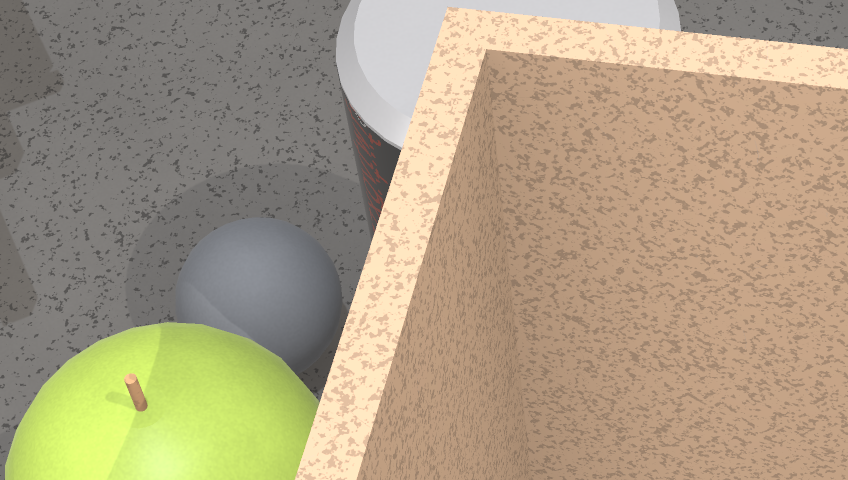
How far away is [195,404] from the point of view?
378 millimetres

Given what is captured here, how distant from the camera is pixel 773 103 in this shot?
0.280m

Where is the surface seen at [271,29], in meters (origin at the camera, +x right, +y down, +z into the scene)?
(-0.043, -0.060, 0.532)

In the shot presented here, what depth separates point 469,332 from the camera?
0.302 meters

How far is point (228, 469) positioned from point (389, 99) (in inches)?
3.26

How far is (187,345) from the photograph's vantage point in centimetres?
39.0

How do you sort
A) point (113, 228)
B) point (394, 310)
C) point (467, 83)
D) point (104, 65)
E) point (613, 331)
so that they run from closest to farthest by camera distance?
point (394, 310) < point (467, 83) < point (613, 331) < point (113, 228) < point (104, 65)

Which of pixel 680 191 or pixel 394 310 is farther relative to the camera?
pixel 680 191

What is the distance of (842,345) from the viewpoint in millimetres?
324

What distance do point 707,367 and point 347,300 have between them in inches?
5.89

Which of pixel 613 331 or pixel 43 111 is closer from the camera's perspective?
pixel 613 331

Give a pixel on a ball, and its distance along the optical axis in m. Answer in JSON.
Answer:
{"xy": [263, 288], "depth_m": 0.429}

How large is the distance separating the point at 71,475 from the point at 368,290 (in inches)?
5.35

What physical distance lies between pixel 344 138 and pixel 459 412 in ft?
0.690

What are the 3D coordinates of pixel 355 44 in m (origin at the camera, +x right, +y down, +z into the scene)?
(-0.013, -0.037, 0.356)

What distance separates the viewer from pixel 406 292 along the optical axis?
0.850ft

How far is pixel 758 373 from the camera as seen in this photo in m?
0.337

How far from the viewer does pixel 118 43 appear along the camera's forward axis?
0.534 metres
